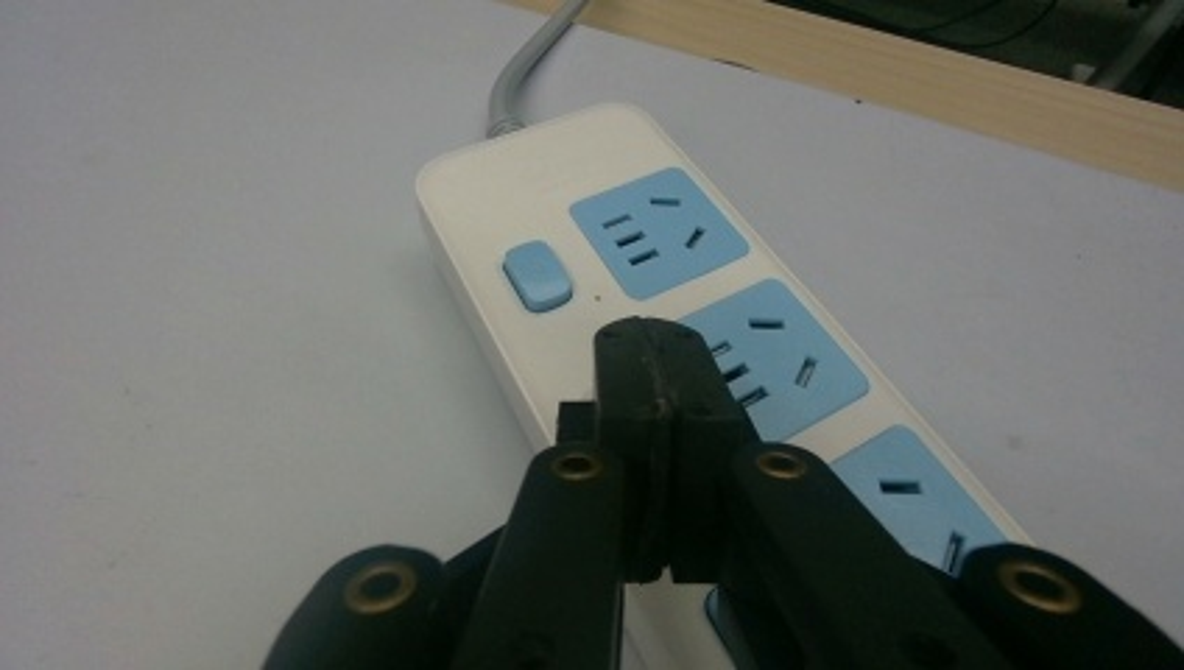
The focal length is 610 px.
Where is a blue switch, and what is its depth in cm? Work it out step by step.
Position in the image: (531, 266)
Edge pixels: (515, 289), (558, 264)
Apparent size = sqrt((558 - 515)**2 + (289 - 264)**2) = 50 px
Real size ~ 1.1 cm
Distance from the camera = focal length * real size / apparent size = 610 * 1.1 / 50 = 13.4 cm
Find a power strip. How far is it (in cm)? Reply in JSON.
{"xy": [585, 230], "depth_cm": 14.7}
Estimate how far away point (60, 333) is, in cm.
16.3
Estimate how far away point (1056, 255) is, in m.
0.188
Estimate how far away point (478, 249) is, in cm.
14.4
